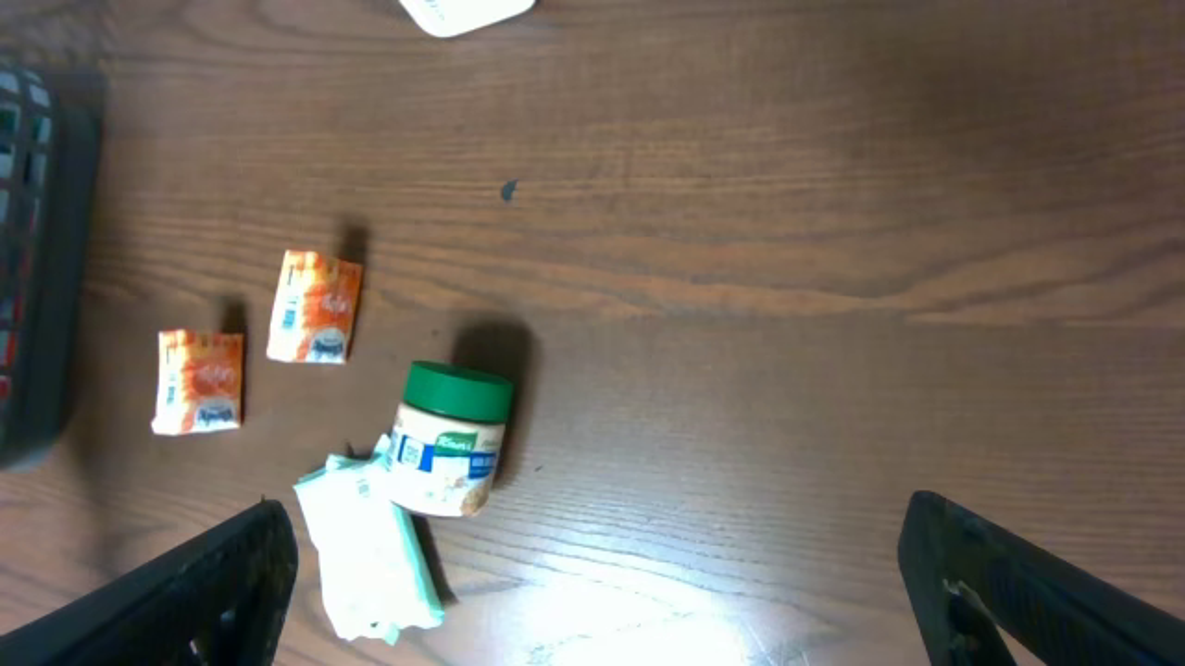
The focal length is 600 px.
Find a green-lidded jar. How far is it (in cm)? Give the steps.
Pixel: (454, 407)
Endpoints: (393, 427), (497, 453)
Size in the image = √((497 - 393)² + (453 - 427)²) = 107 px
True size ≈ 6.4 cm
Distance = focal length · true size / size in the image = 600 · 6.4 / 107 = 35.9 cm
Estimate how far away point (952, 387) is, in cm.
33.3
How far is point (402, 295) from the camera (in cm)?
43.6
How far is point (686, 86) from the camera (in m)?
0.388
